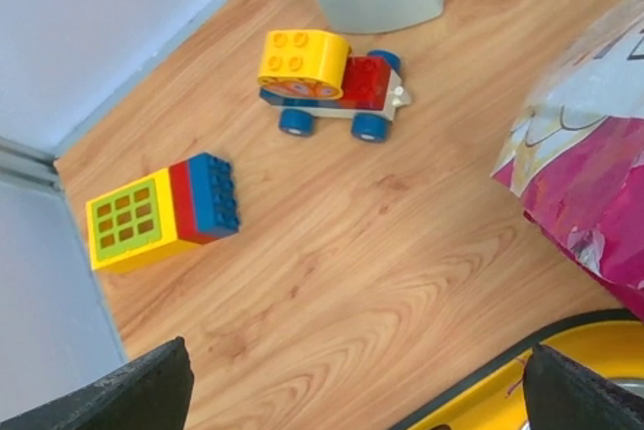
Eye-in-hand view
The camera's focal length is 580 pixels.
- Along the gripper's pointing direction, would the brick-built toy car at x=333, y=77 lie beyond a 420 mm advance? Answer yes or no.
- No
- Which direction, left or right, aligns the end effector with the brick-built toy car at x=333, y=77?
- Left
